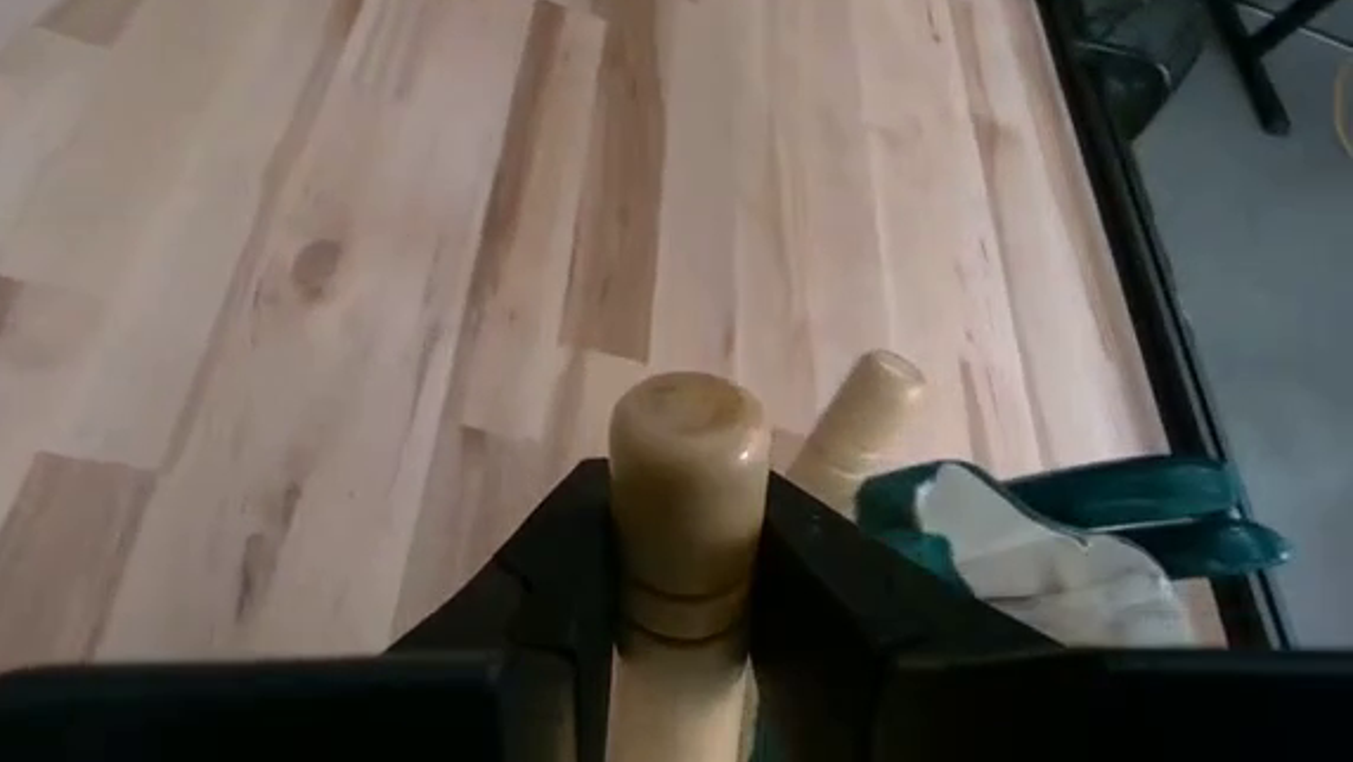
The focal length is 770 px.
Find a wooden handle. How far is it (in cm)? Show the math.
Location: (871, 405)
Opposite edges: (828, 408), (889, 445)
Apparent size = sqrt((889 - 828)**2 + (445 - 408)**2) = 71 px
Physical size ~ 1.6 cm
Depth = focal length * physical size / apparent size = 770 * 1.6 / 71 = 17.4 cm
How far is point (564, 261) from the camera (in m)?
0.373
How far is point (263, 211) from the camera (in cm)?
33.7
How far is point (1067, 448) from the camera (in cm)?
41.9
